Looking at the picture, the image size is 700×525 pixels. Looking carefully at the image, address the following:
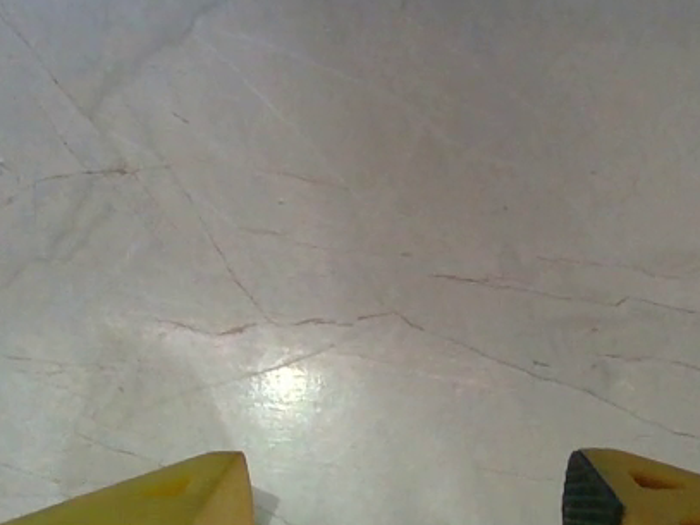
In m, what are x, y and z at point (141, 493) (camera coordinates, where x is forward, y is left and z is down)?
(0.080, 0.024, 0.026)

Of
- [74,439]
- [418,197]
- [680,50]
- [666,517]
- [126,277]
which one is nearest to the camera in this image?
[666,517]

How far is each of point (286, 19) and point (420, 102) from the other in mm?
38

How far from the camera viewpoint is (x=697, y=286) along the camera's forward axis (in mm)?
167

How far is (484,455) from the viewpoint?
0.197m

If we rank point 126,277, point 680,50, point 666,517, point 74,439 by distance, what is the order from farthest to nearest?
point 74,439, point 126,277, point 680,50, point 666,517

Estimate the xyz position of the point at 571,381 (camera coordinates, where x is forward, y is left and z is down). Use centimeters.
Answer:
(18.3, -6.1, 3.3)

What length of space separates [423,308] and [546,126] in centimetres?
5.8

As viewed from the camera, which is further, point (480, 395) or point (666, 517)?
point (480, 395)

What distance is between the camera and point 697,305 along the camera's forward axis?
169 millimetres

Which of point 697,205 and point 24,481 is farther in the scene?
point 24,481

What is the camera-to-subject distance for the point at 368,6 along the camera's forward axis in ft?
0.519

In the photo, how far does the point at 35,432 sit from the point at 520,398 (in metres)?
0.153

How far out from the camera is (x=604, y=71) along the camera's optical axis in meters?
0.153

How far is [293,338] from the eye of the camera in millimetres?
195

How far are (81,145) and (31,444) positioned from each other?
0.340ft

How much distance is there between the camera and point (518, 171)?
6.52 inches

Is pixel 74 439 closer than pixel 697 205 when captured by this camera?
No

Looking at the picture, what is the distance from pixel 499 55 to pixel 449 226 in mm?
44

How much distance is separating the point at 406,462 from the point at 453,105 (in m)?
0.106

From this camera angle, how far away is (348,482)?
209mm

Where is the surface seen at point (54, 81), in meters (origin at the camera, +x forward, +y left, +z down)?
(0.180, 0.077, -0.048)

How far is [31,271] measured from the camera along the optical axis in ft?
0.666
